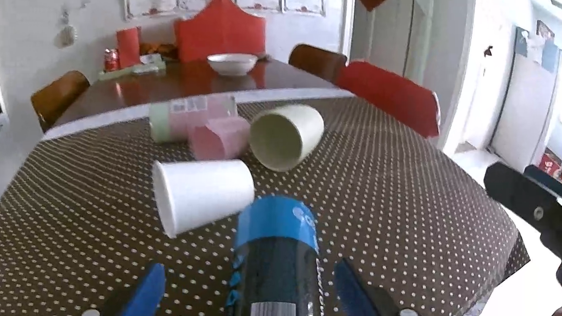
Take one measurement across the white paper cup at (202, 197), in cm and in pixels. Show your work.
Actual span ≈ 5.9 cm
Edge pixels: (202, 162), (203, 225)
Apparent span = √((203 - 202)² + (225 - 162)²) = 63 px
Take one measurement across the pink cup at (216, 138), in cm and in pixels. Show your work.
Actual span ≈ 8.0 cm
Edge pixels: (188, 139), (248, 137)
Apparent span = √((248 - 188)² + (139 - 137)²) = 60 px
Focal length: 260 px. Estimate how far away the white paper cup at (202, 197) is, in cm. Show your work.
Depth = focal length · actual span / apparent span = 260 · 5.9 / 63 = 24.3 cm
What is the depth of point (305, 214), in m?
0.175
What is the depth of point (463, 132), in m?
1.853
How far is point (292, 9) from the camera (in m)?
1.174
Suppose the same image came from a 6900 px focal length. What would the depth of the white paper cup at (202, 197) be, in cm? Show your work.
Depth = focal length · actual span / apparent span = 6900 · 5.9 / 63 = 646.2 cm
